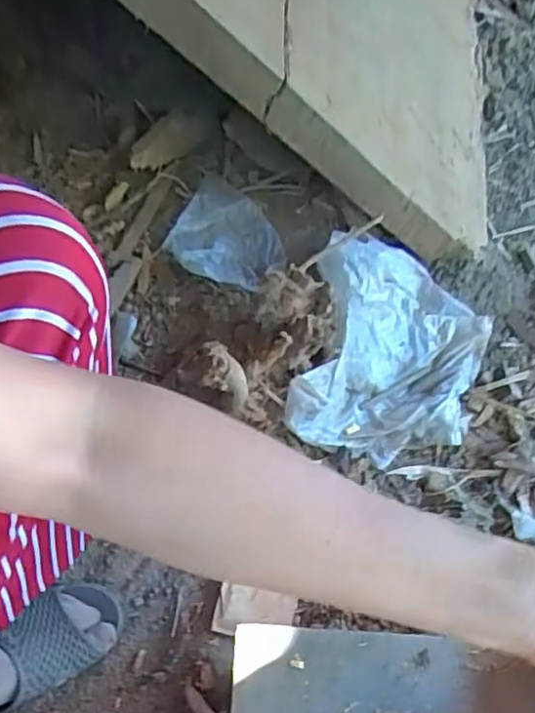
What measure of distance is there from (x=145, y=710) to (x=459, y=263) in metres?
0.629

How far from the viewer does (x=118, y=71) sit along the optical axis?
35.93 inches

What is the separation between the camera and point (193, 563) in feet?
0.912

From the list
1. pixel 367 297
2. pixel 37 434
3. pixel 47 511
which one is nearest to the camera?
pixel 37 434

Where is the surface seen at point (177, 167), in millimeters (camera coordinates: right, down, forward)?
(-112, -212, 878)

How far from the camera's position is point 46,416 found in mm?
249

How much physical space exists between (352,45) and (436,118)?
0.140m

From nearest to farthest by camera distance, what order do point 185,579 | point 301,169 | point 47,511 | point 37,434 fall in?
1. point 37,434
2. point 47,511
3. point 185,579
4. point 301,169

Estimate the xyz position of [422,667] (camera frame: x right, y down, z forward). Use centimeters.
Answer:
(12.4, 24.7, 46.4)

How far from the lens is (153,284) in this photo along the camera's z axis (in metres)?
0.786

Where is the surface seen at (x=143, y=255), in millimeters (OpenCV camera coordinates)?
(-147, -104, 811)

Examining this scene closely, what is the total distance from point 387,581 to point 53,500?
0.497ft

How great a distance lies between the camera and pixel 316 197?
0.879 meters

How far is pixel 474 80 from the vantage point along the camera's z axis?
3.094 ft

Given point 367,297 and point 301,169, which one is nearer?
point 367,297

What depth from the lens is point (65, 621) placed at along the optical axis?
1.842ft

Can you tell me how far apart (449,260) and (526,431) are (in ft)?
0.750

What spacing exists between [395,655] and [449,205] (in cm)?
55.2

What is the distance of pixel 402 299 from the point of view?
2.585 ft

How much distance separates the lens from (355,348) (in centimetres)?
73.7

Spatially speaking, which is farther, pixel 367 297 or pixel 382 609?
pixel 367 297

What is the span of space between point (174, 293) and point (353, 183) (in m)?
0.229
